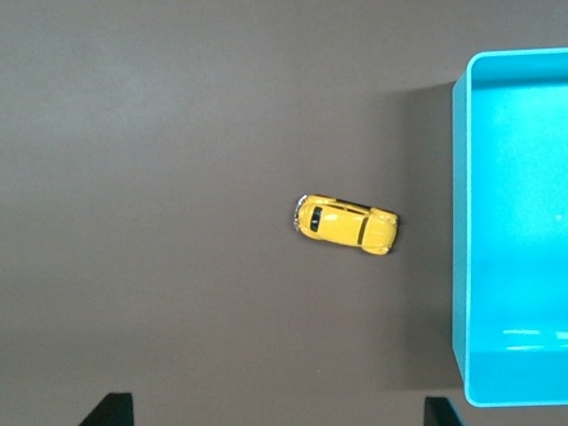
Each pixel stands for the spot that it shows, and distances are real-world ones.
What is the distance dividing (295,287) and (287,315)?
0.112ft

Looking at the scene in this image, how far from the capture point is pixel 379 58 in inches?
19.98

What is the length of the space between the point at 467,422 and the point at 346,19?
1.532 feet

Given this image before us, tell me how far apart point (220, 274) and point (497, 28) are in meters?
0.39

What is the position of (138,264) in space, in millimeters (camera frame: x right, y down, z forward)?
(-164, 59, 568)

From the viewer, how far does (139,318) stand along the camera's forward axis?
57.7 cm

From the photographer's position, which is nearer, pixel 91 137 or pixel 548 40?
pixel 548 40

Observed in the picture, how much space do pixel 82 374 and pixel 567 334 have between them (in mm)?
561

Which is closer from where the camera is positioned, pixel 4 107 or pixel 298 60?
pixel 298 60

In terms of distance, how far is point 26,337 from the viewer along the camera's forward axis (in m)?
0.60

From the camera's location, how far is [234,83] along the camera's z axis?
0.53m

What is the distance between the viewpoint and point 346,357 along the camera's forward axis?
55.6 centimetres

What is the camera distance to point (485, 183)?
512 millimetres

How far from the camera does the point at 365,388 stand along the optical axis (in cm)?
55.8

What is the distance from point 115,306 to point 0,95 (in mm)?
264

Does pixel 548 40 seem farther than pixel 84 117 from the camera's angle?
No

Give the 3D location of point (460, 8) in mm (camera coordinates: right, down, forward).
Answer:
(178, -207, 491)

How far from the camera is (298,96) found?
523 mm

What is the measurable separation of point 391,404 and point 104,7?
538 mm

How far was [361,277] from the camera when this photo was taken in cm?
54.2

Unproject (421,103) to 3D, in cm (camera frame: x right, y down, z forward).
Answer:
(14.4, -11.4, 50.9)
